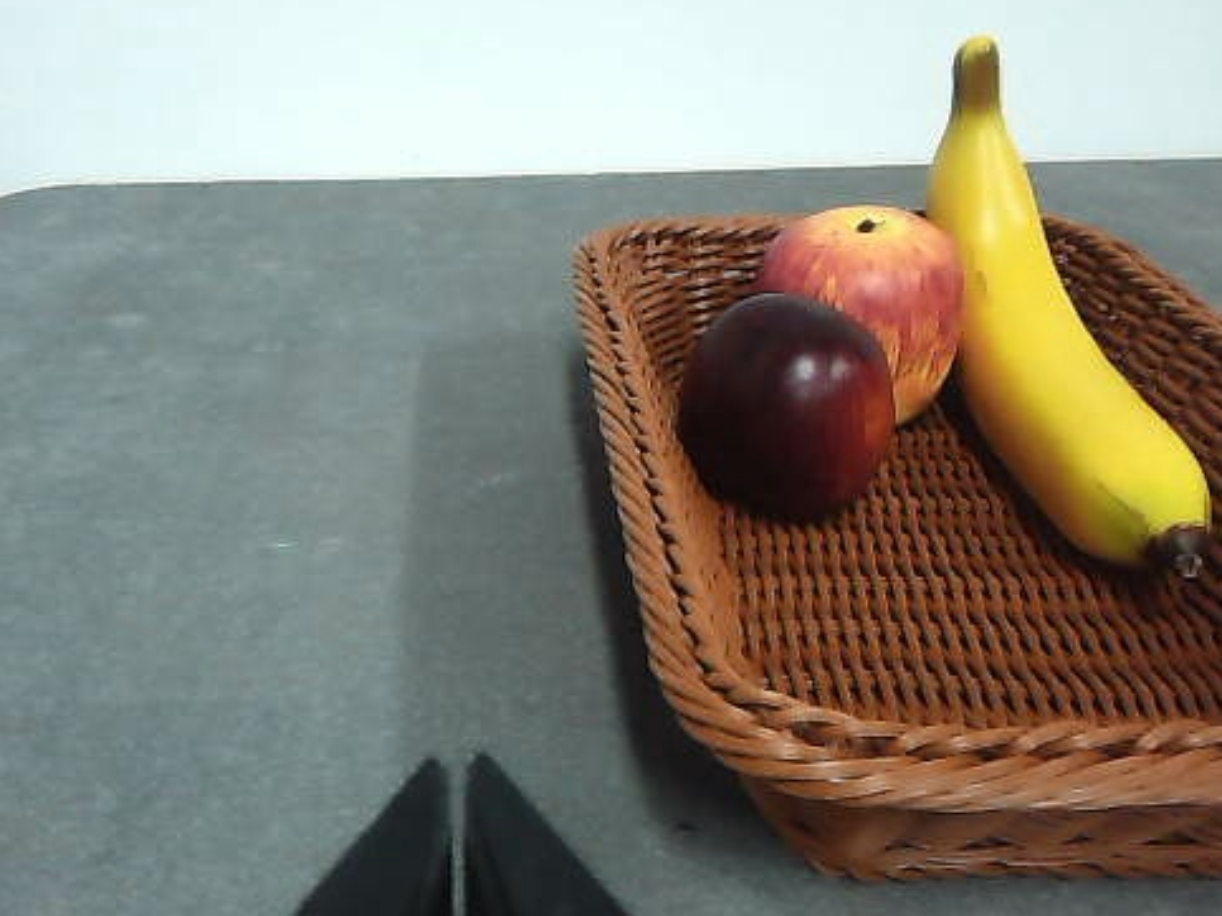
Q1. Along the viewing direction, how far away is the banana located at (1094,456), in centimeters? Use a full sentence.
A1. Seen from the camera, the banana located at (1094,456) lies at a depth of 31.5 cm.

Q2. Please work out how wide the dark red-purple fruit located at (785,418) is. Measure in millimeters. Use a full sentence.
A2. For the dark red-purple fruit located at (785,418), the width is 62 mm.

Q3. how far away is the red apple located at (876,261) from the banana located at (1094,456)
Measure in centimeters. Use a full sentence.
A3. The banana located at (1094,456) and the red apple located at (876,261) are 8.9 cm apart.

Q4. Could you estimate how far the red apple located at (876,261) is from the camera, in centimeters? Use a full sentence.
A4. The distance between the lens and the red apple located at (876,261) is 36.1 cm.

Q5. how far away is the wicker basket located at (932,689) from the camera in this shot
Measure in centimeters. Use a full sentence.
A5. The distance from the camera to the wicker basket located at (932,689) is 29.0 cm.

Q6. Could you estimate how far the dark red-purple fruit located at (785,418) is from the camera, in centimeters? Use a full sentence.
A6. The distance from the camera to the dark red-purple fruit located at (785,418) is 32.5 cm.

